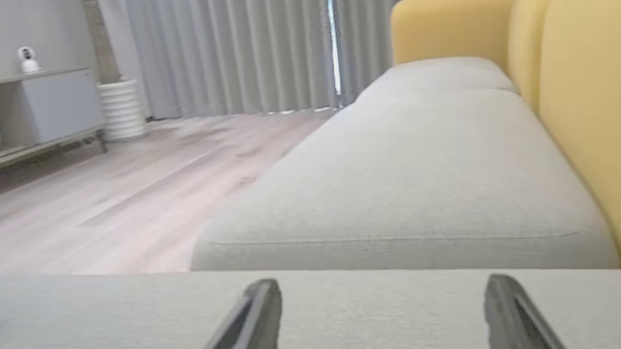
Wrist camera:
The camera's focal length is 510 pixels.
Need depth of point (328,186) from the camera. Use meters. About 0.743 meters
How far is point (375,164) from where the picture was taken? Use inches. About 31.4 inches
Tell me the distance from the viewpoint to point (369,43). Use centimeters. About 375.3 centimeters
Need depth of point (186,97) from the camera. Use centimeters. About 425.1 centimeters
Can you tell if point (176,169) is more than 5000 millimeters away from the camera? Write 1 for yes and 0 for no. 0
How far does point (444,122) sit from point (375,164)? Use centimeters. About 32.6 centimeters
